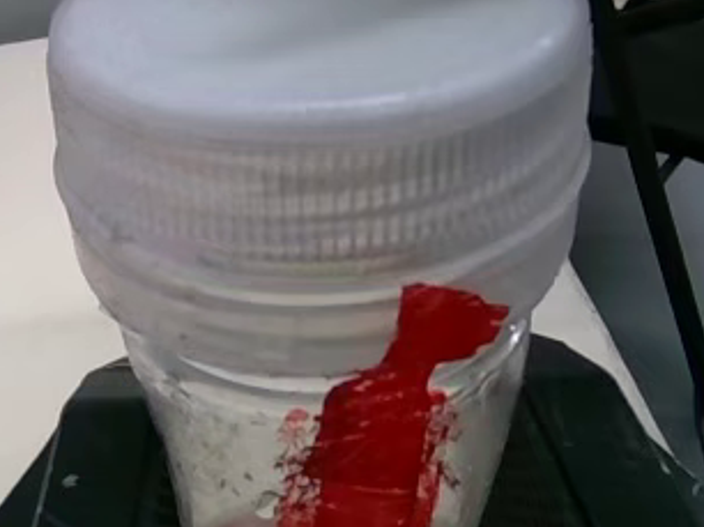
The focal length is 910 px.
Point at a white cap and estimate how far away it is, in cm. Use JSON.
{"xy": [316, 125], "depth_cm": 5.2}
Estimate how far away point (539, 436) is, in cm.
6.8
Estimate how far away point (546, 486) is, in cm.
6.6
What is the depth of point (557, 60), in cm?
5.6
